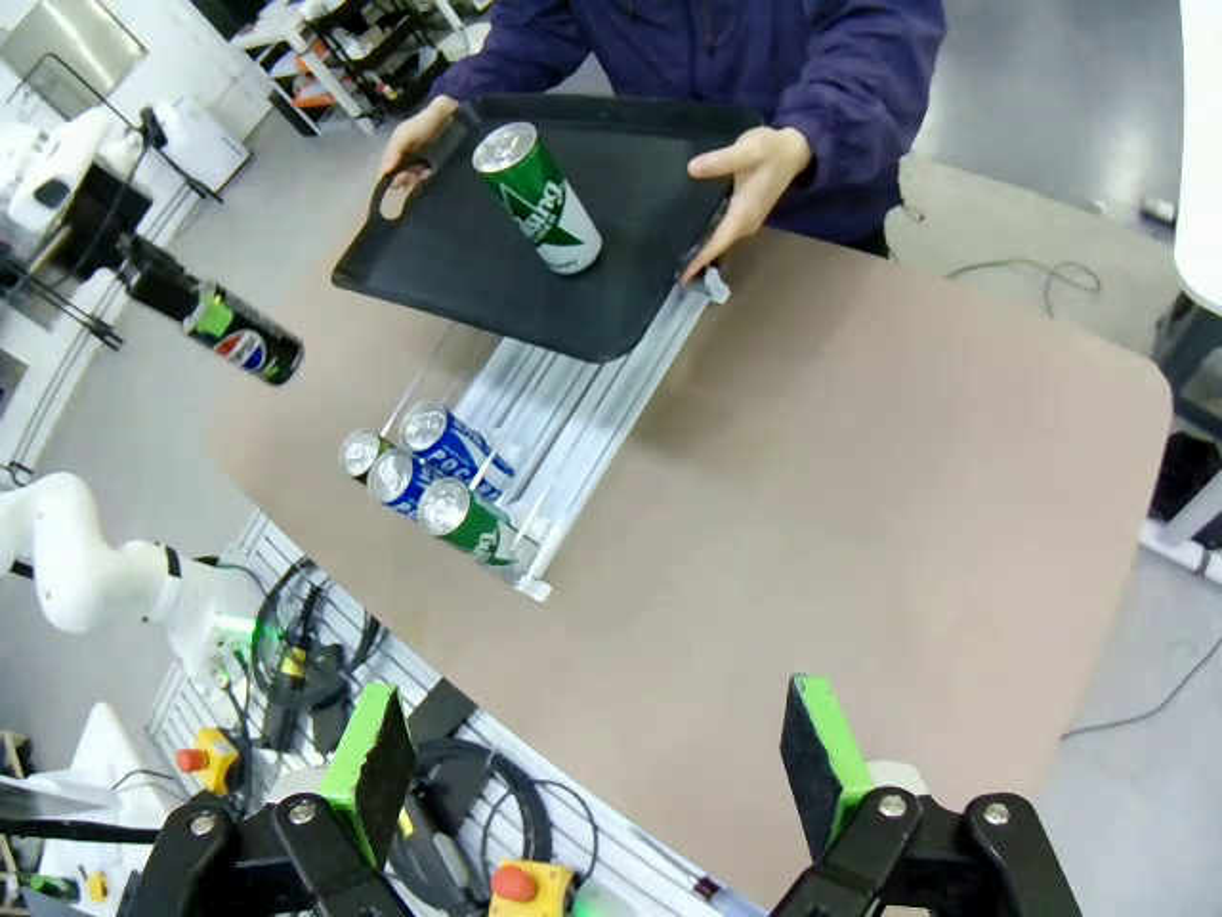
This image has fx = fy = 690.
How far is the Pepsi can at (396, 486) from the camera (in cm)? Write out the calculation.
Physical span ≈ 5.2 cm
Endpoints: (384, 505), (416, 457)
Span in pixels = √((416 − 384)² + (505 − 457)²) = 58 px
Depth = focal length × physical span / span in pixels = 690 × 5.2 / 58 = 61.9 cm
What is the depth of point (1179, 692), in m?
1.059
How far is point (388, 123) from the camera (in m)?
2.974
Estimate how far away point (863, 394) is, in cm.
62.0
